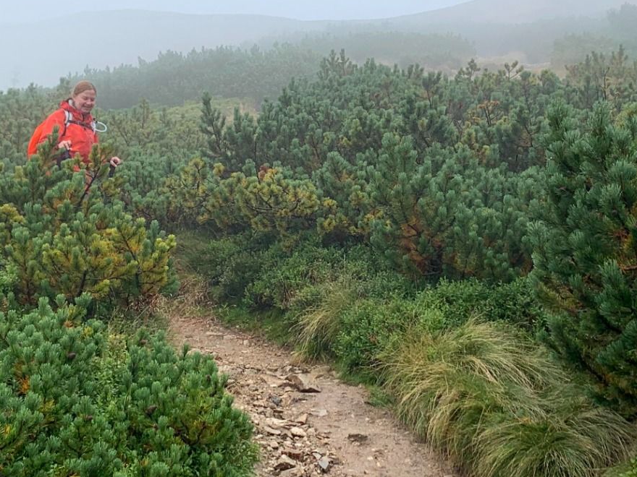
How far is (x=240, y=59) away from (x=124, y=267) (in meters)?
25.1

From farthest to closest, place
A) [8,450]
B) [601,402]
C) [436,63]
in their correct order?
1. [436,63]
2. [601,402]
3. [8,450]

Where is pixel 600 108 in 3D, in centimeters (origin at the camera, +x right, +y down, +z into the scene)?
(194, -90, 514)

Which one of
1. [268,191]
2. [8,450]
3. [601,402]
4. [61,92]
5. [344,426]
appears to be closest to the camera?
[8,450]

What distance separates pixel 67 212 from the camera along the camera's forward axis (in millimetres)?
8312

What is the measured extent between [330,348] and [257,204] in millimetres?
2801

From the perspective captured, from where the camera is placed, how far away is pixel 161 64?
1261 inches

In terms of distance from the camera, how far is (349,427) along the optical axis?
675cm

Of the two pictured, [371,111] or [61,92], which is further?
[61,92]

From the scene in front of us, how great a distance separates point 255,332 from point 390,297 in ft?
6.20

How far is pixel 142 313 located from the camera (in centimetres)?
826

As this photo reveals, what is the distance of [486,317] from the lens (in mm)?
7587

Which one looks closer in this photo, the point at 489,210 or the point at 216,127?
the point at 489,210

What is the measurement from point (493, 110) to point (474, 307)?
27.5 feet

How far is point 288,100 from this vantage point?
44.5 feet

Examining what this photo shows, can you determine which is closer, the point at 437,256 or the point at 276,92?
the point at 437,256

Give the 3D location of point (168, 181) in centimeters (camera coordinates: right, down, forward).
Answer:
(-234, -90, 1153)

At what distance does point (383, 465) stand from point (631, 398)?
2.06 meters

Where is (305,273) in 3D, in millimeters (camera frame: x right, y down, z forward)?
(-167, 420, 9512)

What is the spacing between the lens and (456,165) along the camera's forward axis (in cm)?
955

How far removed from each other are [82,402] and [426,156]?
7042mm

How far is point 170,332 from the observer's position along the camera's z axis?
8.71m

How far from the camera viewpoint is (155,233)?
8.32 m
